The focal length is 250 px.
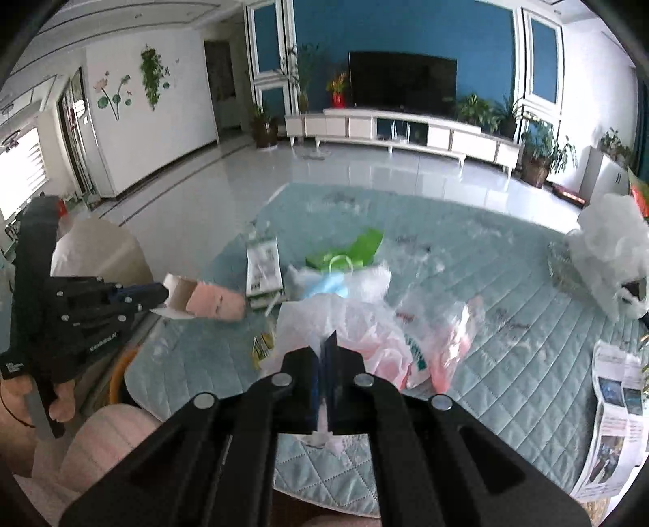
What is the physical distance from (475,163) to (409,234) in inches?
104.04

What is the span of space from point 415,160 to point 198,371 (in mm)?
2633

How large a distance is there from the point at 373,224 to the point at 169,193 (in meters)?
2.397

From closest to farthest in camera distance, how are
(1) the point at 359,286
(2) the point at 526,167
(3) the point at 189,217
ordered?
(1) the point at 359,286 < (3) the point at 189,217 < (2) the point at 526,167

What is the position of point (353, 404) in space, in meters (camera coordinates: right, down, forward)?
(0.009, 0.043, 0.072)

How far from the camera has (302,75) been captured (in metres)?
2.259

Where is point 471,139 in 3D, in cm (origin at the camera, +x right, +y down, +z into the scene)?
(146.0, -131.2, 192.5)

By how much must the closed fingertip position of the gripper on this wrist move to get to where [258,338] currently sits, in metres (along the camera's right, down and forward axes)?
(-0.090, 0.054, 0.187)

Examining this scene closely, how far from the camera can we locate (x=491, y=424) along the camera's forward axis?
0.201 meters

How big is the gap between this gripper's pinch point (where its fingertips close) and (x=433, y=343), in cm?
16.9

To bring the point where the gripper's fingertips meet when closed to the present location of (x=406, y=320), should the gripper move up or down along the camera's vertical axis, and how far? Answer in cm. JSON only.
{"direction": "down", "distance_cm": 3.3}

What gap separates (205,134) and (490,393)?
14.848 ft

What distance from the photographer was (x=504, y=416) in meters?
0.203

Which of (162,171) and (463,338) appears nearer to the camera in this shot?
(463,338)

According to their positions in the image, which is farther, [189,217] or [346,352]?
[189,217]

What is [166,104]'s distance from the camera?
2.409 m

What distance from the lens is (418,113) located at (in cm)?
203.9

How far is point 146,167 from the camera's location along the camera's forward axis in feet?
8.439

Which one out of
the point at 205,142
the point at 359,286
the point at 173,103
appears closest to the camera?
the point at 359,286

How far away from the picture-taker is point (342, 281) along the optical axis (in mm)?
325

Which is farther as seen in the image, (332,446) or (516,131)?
(516,131)

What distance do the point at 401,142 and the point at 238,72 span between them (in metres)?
3.575

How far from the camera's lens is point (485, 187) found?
1.848 m

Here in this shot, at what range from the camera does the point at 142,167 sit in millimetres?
2508

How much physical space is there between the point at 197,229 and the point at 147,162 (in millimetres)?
2281

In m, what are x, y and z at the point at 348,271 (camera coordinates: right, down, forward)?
(0.033, 0.001, 0.360)

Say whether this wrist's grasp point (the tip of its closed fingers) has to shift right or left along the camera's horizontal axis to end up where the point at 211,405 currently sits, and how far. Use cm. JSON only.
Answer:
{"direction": "left", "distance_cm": 3.7}
